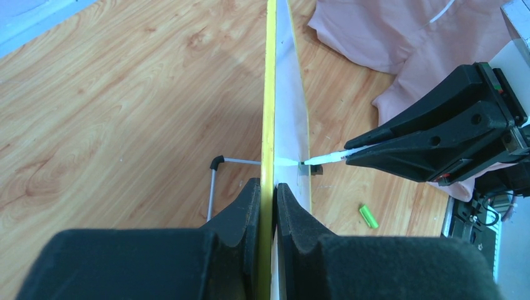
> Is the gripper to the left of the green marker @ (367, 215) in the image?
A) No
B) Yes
B
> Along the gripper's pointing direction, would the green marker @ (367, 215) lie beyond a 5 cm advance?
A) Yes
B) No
A
